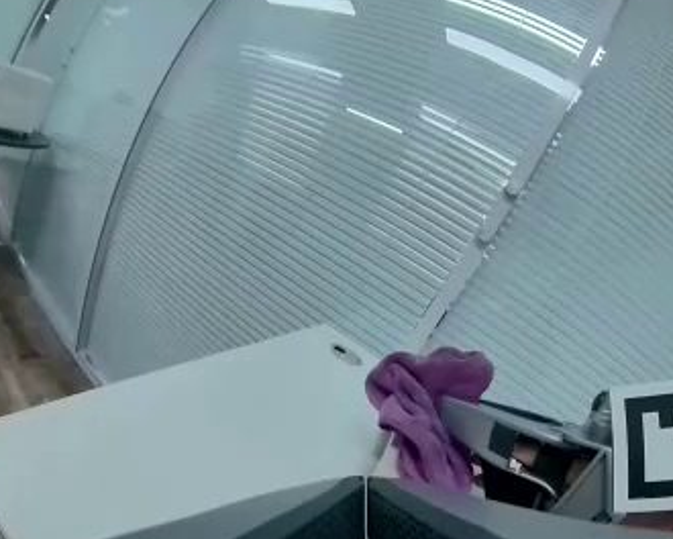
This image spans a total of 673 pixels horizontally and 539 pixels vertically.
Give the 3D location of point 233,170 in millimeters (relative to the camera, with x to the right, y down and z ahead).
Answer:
(-272, -266, 810)

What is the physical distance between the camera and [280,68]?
2.551 ft

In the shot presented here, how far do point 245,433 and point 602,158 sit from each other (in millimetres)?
788

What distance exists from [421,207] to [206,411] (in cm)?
54.3

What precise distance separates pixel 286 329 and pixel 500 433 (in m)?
0.615

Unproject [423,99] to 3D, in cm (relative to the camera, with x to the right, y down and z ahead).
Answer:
(18.2, -38.2, 64.2)

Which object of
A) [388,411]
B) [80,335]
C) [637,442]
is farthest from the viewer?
[80,335]

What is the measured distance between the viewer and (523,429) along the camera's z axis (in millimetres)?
150

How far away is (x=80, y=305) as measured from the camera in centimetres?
108.4

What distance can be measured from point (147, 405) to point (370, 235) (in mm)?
531

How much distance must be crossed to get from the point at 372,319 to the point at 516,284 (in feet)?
1.026

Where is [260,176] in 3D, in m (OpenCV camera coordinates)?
(-0.192, -0.236, 0.778)

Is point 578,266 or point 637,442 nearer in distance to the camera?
point 637,442

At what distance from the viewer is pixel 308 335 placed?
0.557 meters

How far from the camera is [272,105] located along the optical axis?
2.552 feet

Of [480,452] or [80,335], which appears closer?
[480,452]

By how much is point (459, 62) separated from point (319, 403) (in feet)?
2.452

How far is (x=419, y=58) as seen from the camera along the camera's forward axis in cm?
64.9

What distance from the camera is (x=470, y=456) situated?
0.639 ft

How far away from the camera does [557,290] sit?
1.743ft

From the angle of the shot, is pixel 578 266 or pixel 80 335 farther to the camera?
pixel 80 335

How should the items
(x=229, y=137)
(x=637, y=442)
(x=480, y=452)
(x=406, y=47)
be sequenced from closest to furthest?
(x=637, y=442), (x=480, y=452), (x=406, y=47), (x=229, y=137)

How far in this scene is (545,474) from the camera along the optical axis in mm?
134
